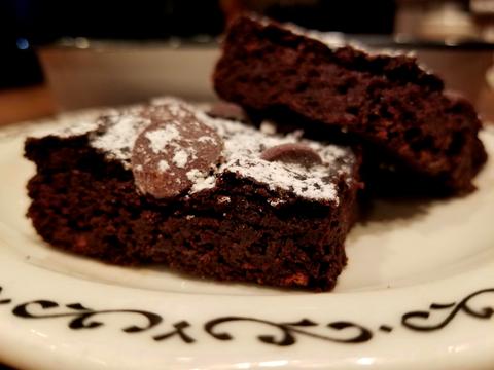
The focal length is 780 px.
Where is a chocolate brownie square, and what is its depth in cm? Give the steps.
Position in the image: (198, 196)
Endpoints: (34, 178), (352, 218)
Size in the image = sqrt((352 - 34)^2 + (218 - 178)^2) = 321 px
Physical size ≈ 6.5 cm
Depth = focal length * physical size / size in the image = 780 * 6.5 / 321 = 15.8 cm
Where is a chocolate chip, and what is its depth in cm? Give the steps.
Position in the image: (173, 151)
Endpoints: (145, 193), (195, 115)
Size in the image = sqrt((195 - 145)^2 + (193 - 115)^2) = 93 px
Physical size ≈ 1.9 cm
Depth = focal length * physical size / size in the image = 780 * 1.9 / 93 = 15.9 cm
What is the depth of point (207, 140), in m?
0.163
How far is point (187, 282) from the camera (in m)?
0.157
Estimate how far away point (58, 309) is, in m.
0.134
